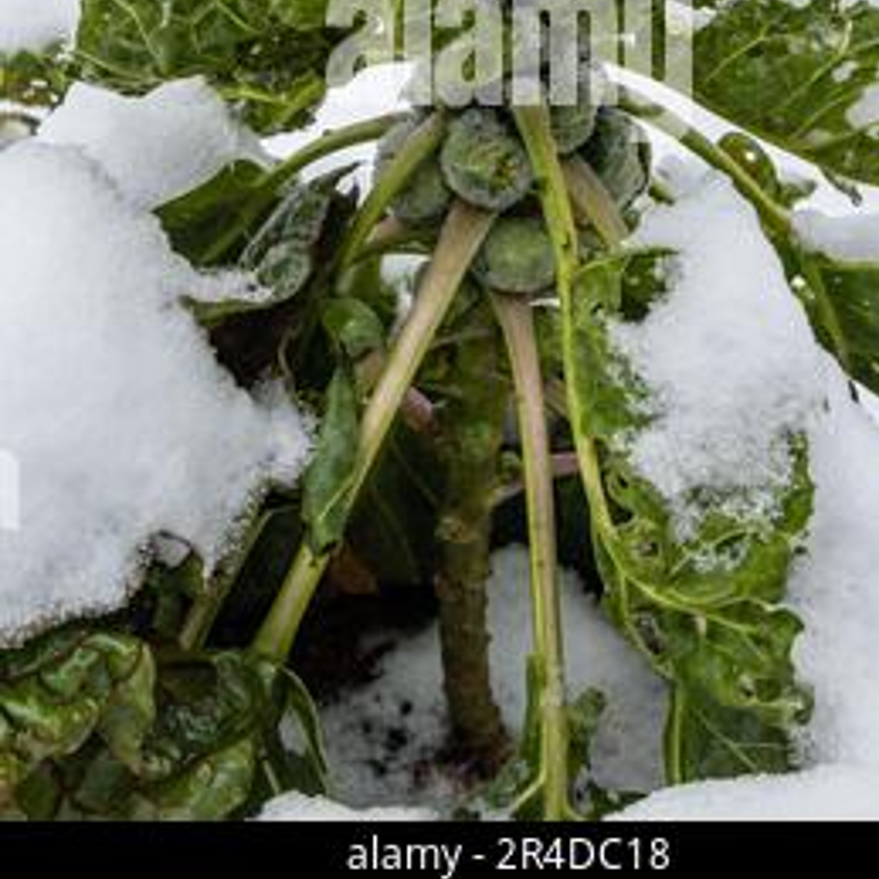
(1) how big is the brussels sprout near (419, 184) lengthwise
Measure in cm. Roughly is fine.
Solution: about 4 cm
